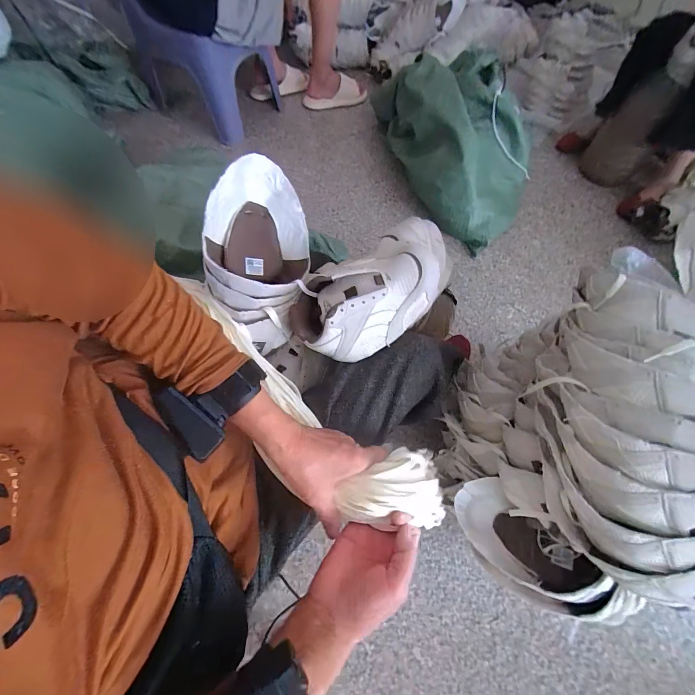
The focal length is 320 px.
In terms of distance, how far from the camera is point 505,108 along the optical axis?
0.896m

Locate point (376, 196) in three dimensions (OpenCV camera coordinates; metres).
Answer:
(0.105, -0.539, 1.137)

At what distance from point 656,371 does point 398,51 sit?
5.010 ft

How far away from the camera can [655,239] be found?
1.068 meters

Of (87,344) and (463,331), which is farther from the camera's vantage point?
(463,331)

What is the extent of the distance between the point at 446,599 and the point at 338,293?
0.698m

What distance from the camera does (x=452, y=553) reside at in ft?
2.364

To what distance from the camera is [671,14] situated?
885 millimetres

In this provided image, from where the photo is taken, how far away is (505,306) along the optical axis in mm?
977

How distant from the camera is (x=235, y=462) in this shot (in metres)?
0.344

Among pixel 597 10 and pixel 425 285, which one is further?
pixel 597 10

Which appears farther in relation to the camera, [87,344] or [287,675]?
[87,344]

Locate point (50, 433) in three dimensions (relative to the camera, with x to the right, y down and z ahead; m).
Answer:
(-0.202, 0.058, 0.216)

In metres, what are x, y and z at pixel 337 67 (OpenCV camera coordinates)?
(-0.046, -1.271, 1.442)

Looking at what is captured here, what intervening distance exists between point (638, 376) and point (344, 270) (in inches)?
14.43

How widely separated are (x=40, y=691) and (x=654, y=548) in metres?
0.493

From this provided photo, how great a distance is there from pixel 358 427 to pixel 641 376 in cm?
32.3

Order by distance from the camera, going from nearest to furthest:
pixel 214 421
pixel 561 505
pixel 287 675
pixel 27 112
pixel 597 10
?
pixel 287 675
pixel 214 421
pixel 561 505
pixel 27 112
pixel 597 10

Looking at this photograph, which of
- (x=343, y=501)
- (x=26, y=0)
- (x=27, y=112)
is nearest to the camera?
(x=343, y=501)

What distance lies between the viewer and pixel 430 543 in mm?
728

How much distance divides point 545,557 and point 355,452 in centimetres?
36.1

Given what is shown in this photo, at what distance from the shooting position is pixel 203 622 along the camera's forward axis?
0.300 meters

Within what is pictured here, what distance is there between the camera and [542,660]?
2.114 feet
